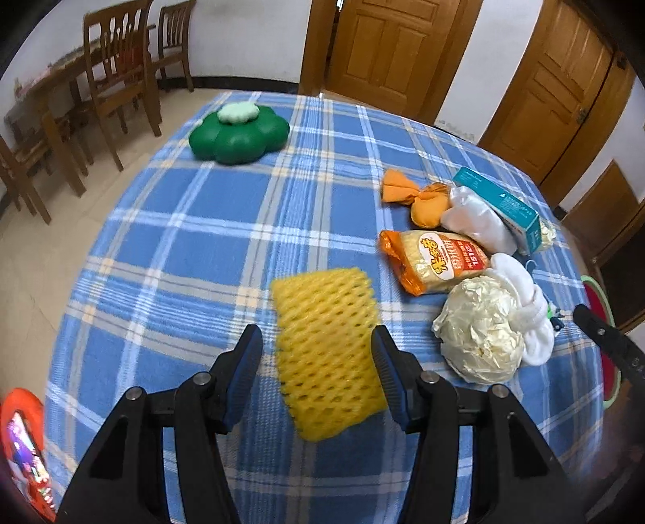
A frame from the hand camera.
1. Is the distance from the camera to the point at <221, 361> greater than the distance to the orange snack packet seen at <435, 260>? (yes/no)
no
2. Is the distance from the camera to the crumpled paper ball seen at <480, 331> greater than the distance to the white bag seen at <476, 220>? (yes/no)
no
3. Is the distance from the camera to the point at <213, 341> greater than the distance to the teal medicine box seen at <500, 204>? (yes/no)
no
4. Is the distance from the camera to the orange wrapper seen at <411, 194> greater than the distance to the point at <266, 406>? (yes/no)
yes
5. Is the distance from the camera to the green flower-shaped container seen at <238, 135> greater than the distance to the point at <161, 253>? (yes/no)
yes
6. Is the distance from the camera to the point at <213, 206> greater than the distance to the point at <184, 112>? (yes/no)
no
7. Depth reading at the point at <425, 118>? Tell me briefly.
Estimated at 54.1 inches.
